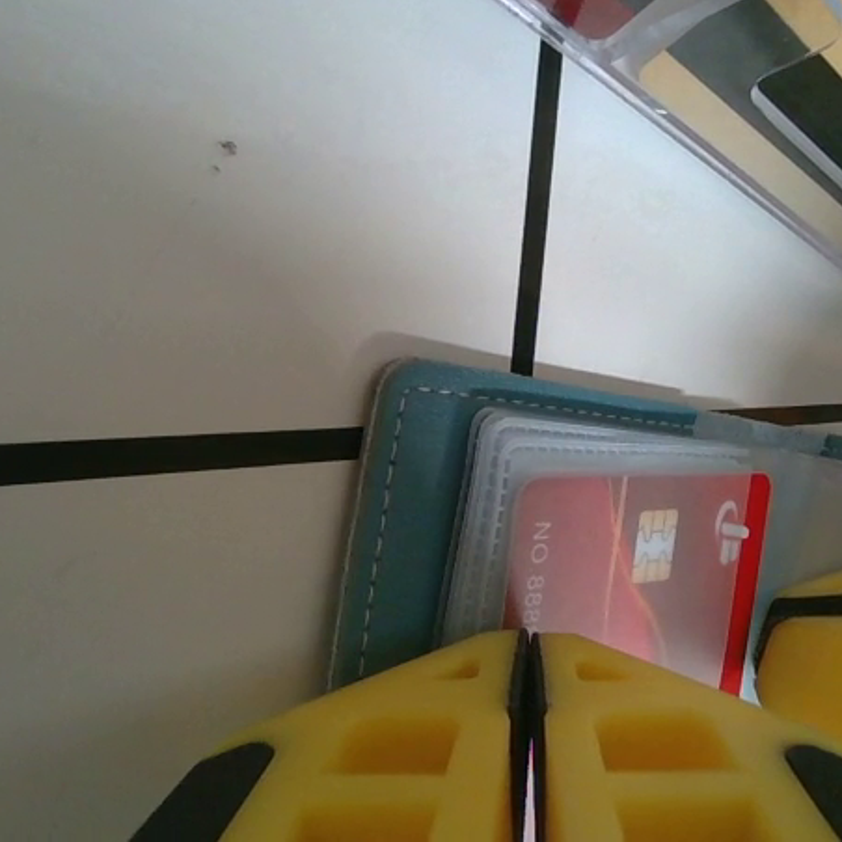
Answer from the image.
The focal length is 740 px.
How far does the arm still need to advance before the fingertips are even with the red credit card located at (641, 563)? 1.6 centimeters from the fingertips.
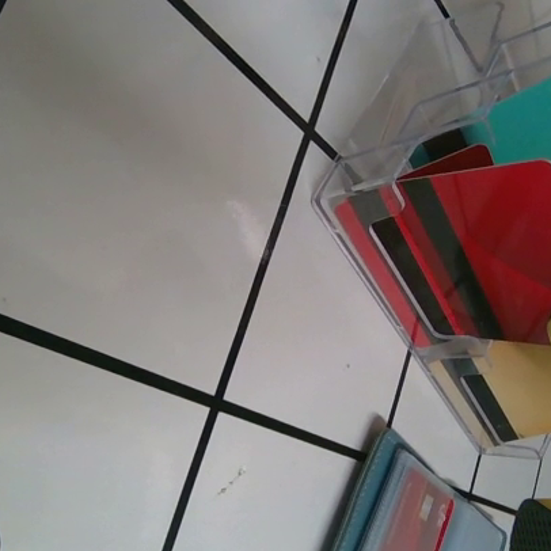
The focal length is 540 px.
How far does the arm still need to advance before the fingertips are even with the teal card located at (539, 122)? 11.5 centimeters from the fingertips.
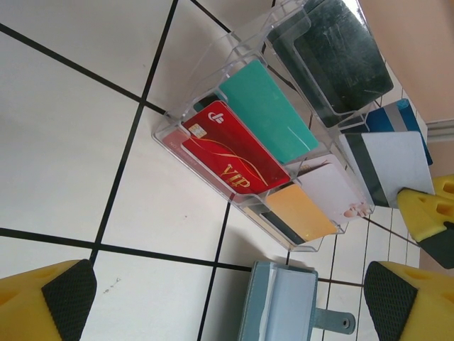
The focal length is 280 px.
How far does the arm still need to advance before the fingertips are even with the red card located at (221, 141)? 11.6 centimeters from the fingertips.
